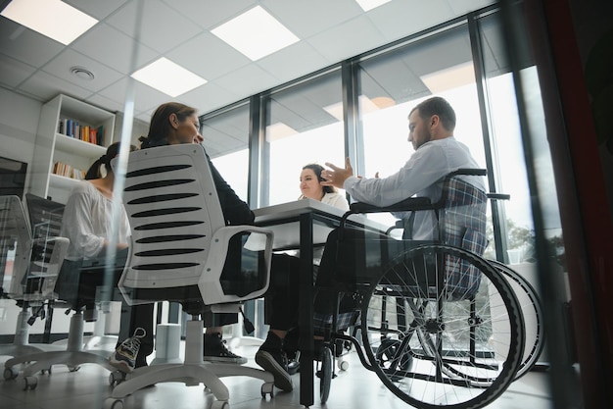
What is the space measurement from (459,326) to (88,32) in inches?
62.8

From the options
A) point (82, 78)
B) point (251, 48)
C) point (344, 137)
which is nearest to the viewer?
point (82, 78)

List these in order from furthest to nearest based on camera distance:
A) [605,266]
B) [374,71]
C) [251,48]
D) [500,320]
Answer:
[251,48] → [374,71] → [500,320] → [605,266]

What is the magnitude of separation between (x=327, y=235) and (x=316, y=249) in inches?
2.7

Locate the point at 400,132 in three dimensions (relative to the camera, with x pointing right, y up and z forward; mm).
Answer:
(329, 252, 1318)

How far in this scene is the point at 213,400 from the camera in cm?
128

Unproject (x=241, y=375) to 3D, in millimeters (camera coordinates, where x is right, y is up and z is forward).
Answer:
(-253, -662, 1455)

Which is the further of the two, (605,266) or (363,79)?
(363,79)

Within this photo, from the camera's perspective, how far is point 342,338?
1.38 metres

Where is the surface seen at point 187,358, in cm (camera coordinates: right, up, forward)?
(-46, -60, 145)

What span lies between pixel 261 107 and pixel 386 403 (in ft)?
9.16

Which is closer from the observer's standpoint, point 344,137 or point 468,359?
point 468,359

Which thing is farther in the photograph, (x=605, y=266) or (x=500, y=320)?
(x=500, y=320)

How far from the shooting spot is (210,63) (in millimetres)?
2449

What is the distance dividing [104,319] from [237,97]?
2024mm

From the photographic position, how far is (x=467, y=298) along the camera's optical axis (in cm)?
106

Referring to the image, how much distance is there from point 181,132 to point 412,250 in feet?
3.83

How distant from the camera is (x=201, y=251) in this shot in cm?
139

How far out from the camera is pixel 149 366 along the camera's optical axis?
1.43 m

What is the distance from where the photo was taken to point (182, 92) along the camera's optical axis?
2.04m

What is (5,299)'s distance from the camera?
1.17m

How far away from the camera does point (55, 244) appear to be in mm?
1393

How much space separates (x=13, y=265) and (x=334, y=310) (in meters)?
1.09
